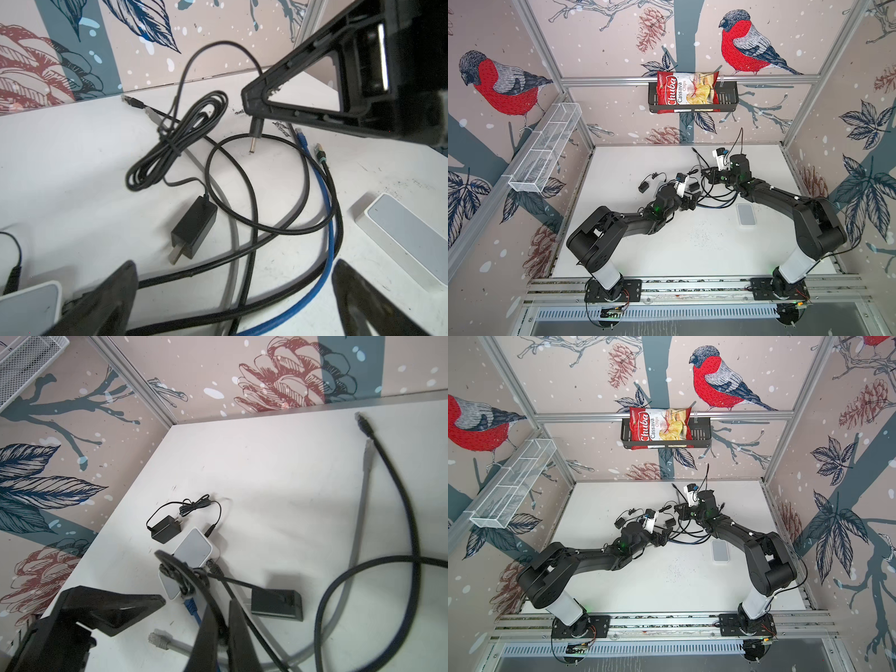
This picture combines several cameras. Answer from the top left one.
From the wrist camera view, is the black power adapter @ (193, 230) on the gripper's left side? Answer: yes
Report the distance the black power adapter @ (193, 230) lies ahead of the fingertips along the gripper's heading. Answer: 0.09 m
